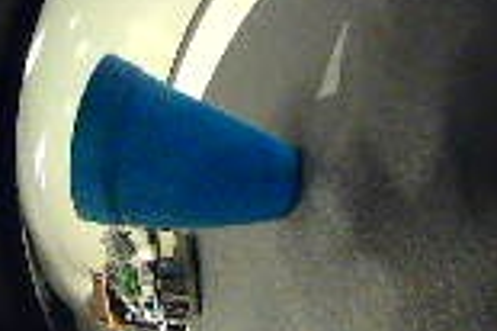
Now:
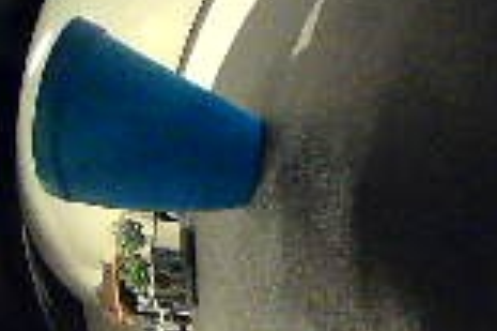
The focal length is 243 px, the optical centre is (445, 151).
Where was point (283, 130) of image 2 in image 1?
[320, 163]
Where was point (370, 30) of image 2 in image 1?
[397, 90]
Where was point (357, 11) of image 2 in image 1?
[381, 68]
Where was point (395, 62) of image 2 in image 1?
[423, 122]
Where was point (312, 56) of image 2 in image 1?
[342, 101]
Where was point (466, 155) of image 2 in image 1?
[476, 190]
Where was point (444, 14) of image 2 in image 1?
[456, 90]
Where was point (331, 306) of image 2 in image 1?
[382, 292]
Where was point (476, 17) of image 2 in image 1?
[479, 97]
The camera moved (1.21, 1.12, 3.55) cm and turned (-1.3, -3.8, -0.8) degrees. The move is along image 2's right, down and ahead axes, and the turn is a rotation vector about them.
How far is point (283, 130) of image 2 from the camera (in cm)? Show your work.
In image 1: (320, 163)
Lens distortion: too large to triangulate
Estimated depth ≈ 9.8 cm
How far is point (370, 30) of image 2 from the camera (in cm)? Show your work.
In image 1: (397, 90)
Lens distortion: too large to triangulate
Estimated depth ≈ 8.2 cm
